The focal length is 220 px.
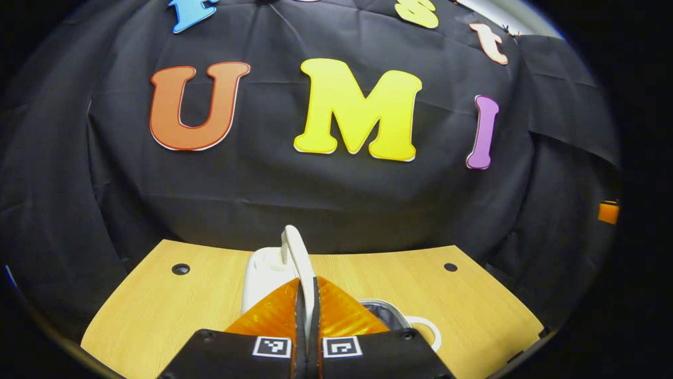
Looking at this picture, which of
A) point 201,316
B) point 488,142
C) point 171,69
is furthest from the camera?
point 488,142

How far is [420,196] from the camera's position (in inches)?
25.09

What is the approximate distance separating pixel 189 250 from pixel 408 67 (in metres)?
0.90

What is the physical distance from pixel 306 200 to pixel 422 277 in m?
0.44

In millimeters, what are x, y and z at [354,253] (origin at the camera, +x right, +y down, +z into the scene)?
(62, 229, 654)

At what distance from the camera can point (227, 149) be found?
48.3cm

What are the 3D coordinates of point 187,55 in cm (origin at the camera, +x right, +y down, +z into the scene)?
(-40.5, -44.3, 37.8)

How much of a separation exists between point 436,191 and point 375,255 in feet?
1.00

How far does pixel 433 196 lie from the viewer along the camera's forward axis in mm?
646

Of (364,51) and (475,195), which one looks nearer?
(364,51)

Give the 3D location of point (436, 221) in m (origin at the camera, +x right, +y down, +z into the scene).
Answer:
(0.351, 0.124, 0.682)

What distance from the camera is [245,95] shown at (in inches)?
18.05

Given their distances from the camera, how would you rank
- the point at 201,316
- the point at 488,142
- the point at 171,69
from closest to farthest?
the point at 201,316 < the point at 171,69 < the point at 488,142

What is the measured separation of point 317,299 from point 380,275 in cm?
52.8

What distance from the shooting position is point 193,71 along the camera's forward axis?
0.40m

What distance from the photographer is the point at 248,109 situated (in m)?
0.47

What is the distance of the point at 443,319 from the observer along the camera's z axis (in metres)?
0.39

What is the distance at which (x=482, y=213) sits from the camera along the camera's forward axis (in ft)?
2.41

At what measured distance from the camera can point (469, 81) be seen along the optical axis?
1.822ft

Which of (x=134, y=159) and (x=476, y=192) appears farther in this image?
(x=476, y=192)

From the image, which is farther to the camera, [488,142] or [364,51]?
[488,142]

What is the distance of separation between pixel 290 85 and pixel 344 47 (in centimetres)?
19.9

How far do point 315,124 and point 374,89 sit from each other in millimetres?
199
